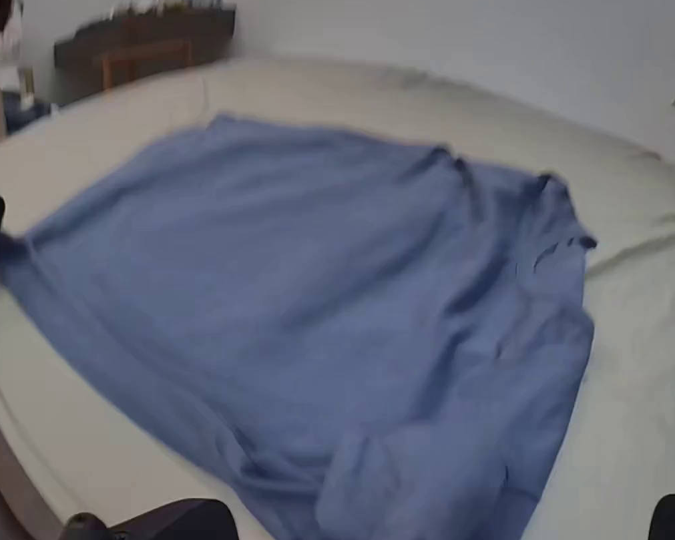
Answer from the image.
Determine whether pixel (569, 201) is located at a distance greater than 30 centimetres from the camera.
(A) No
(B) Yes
B

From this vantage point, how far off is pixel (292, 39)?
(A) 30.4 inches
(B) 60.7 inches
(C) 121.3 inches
B

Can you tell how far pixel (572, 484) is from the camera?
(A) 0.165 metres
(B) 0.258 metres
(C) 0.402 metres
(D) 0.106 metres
A

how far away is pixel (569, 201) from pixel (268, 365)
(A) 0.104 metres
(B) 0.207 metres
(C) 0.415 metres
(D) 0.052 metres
C

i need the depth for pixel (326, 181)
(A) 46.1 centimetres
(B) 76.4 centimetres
A

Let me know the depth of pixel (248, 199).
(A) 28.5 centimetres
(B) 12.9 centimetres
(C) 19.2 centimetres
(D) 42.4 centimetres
D

